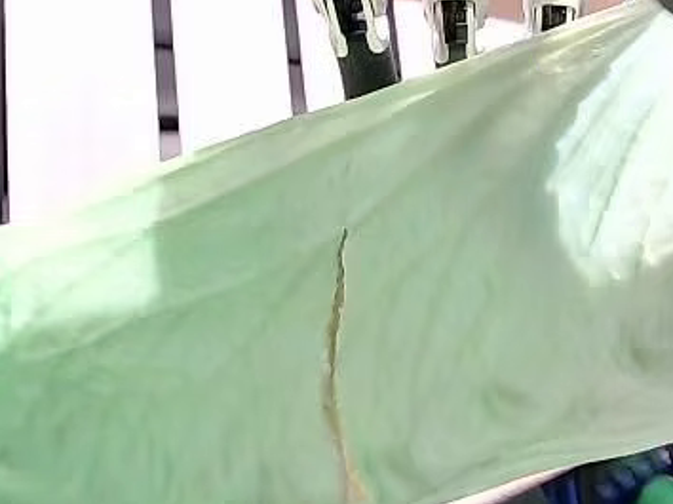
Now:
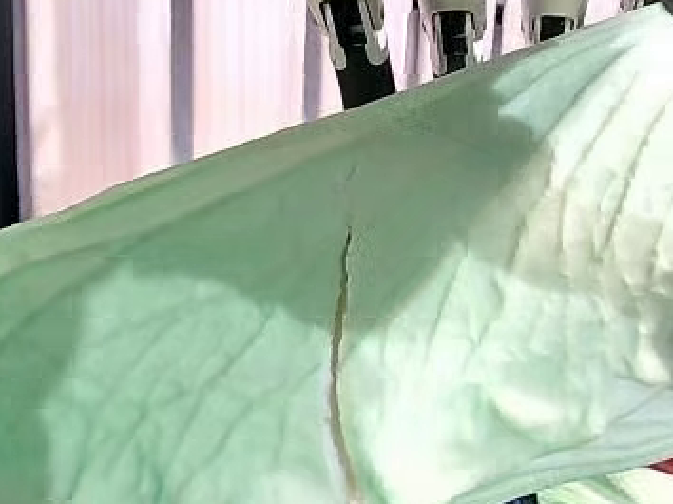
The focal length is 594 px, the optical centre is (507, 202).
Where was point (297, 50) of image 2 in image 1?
hidden
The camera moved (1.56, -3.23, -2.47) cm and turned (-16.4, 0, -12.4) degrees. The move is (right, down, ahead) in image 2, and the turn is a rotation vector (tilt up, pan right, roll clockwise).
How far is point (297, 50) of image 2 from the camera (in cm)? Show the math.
In image 1: hidden, so can't triangulate
Estimated depth ~ 38.2 cm
